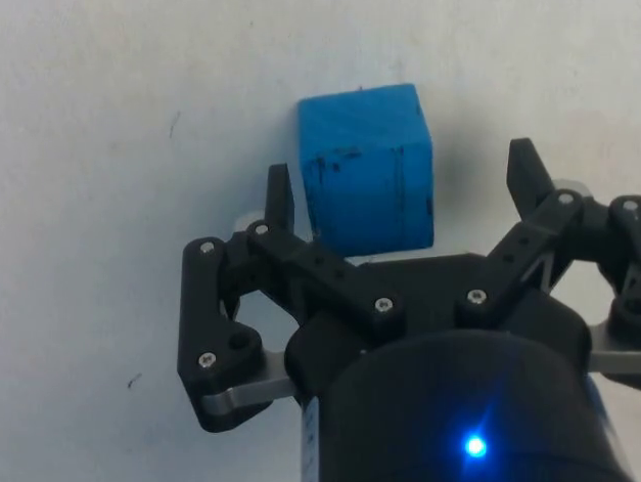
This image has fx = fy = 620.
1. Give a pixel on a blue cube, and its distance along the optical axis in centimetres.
column 365, row 167, 22.8 cm
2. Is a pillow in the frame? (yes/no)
No.
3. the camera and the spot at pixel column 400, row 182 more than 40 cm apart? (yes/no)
No.
